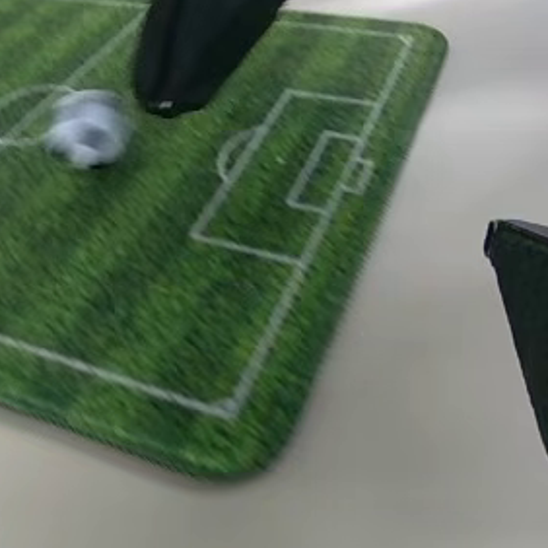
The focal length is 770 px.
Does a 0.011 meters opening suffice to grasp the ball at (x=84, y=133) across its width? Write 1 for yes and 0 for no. 0
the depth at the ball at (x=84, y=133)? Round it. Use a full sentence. From the lens, the ball at (x=84, y=133) is about 0.22 meters away.
